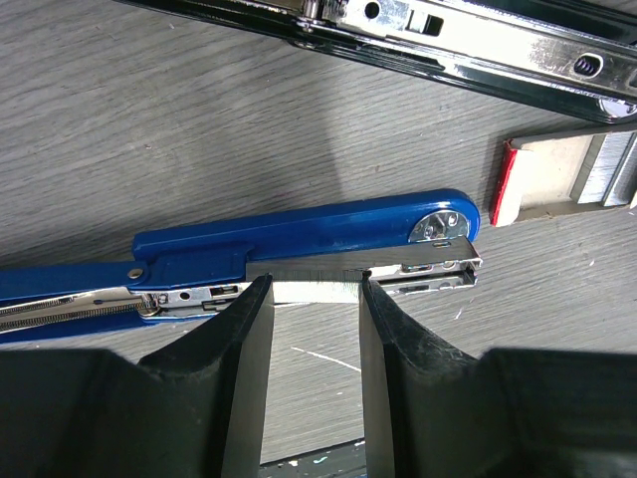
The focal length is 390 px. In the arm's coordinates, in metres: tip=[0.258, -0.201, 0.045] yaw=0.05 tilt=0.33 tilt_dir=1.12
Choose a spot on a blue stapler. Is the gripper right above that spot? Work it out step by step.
Blue stapler: pixel (408, 241)
Spot straight below the gripper: (312, 284)
Offset right in the image ≈ 0.045 m
Offset up in the image ≈ 0.002 m
Image right, in the arm's axes = (cos(yaw), sin(yaw)) = (cos(0.05), sin(0.05)) = (0.999, 0.050)
Image up, in the arm's axes = (-sin(yaw), cos(yaw)) = (-0.050, 0.999)
Move = offset right × image right + offset up × image up = 0.045 × (0.999, 0.050) + 0.002 × (-0.050, 0.999) = (0.045, 0.004) m
New position = tip + move = (0.258, -0.201) + (0.045, 0.004) = (0.303, -0.197) m
Distance to move = √(0.045² + 0.004²) = 0.045 m
Lined up (within 0.02 m)? 0.045 ≥ 0.02, so no
